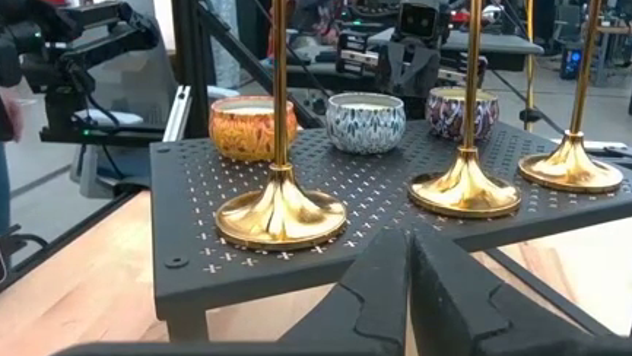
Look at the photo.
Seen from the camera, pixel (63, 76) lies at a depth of 821 millimetres.
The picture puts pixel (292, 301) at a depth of 422 millimetres.
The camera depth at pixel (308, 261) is 214 millimetres.
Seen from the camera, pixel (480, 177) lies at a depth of 269 millimetres.
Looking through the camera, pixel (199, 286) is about 196 millimetres away.
